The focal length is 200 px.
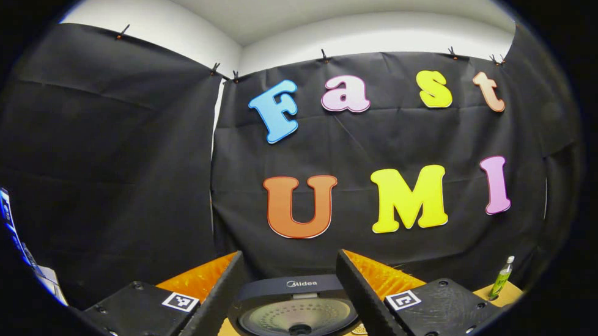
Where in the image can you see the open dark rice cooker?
(299, 319)

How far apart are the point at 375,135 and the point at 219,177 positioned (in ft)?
2.297

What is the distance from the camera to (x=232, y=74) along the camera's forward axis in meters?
1.078

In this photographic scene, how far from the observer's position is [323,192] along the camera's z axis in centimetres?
72.6

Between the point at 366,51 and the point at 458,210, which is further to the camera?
the point at 366,51

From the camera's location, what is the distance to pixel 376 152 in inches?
27.97

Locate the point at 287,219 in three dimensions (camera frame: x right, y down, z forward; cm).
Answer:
(-4.3, 22.3, 72.7)

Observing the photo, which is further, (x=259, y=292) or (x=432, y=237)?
(x=432, y=237)

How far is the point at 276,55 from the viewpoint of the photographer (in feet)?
3.873

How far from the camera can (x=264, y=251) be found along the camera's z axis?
27.98 inches

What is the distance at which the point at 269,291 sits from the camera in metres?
0.173

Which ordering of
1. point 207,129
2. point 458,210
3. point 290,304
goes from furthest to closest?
point 207,129, point 458,210, point 290,304

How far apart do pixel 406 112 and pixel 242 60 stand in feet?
4.176

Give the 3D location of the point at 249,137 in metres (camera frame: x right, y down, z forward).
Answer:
(-0.228, -0.158, 0.867)

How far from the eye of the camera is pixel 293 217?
725 millimetres

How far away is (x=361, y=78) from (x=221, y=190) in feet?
2.852

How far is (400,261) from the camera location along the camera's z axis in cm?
58.3

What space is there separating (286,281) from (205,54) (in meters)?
1.641
